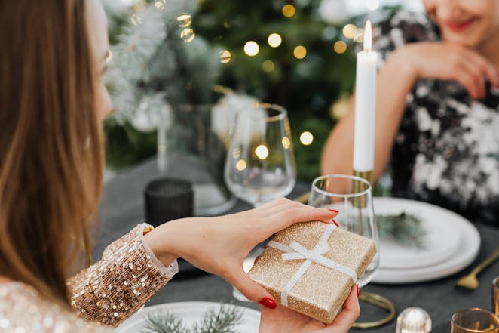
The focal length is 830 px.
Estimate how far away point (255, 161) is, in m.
1.312
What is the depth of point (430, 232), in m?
1.390
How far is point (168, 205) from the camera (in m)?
1.373
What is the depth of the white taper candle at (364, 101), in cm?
114.4
